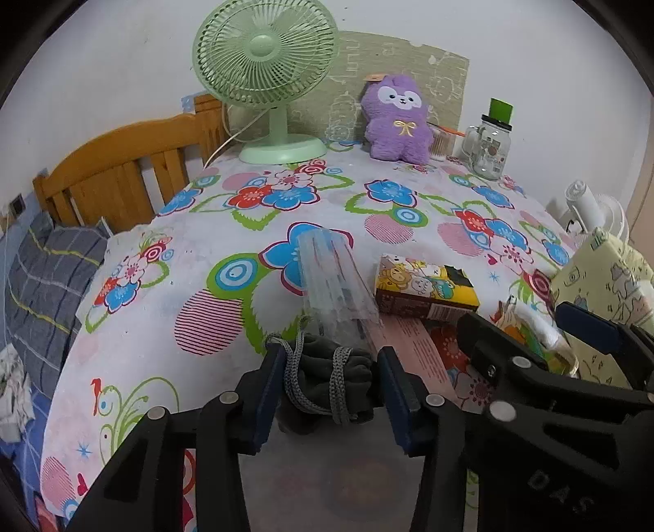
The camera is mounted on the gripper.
Based on this photo, what's the distance between pixel (409,356) and pixel (397,245)?
(A) 192 millimetres (B) 126 millimetres

(B)

Is pixel (188,416) nearer the camera than pixel (310,492), or is it the reverse?
(A) pixel (310,492) (B) pixel (188,416)

(B)

What's the depth to pixel (382,417)?
(A) 129 millimetres (B) 15 millimetres (C) 63 millimetres (D) 31 millimetres

(A)

